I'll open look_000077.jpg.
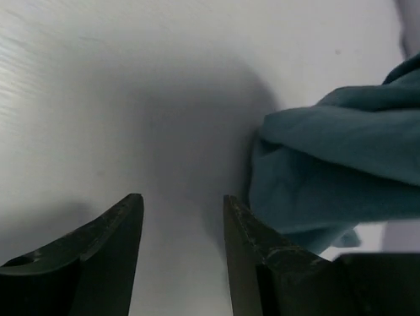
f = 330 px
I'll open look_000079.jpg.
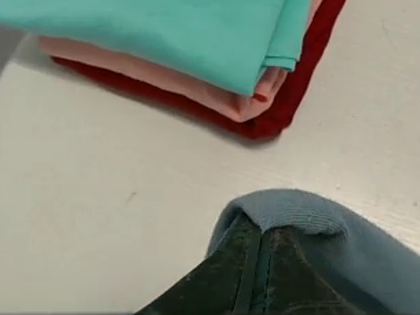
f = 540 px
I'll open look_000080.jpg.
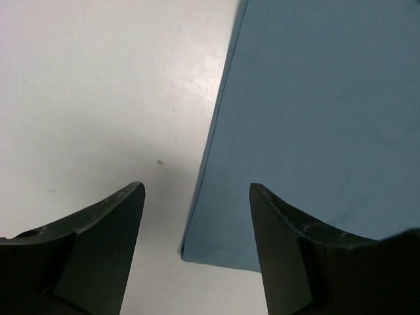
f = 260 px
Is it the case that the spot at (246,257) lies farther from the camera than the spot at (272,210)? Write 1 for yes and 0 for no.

1

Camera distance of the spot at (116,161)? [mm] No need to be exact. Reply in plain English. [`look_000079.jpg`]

Close to 494 millimetres.

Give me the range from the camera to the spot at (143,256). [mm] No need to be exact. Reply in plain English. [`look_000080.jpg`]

Looks like 290 millimetres.

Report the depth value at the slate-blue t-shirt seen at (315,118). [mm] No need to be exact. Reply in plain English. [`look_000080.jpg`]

277 millimetres from the camera.

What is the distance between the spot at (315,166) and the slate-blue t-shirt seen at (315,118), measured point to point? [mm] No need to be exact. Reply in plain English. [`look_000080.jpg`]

Straight line: 53 millimetres.

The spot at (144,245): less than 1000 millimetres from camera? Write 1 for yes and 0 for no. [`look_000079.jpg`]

1

